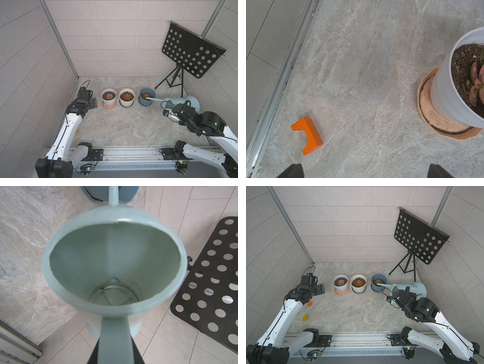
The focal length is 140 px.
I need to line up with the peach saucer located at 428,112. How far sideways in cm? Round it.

right by 13cm

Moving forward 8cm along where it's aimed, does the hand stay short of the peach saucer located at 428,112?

yes

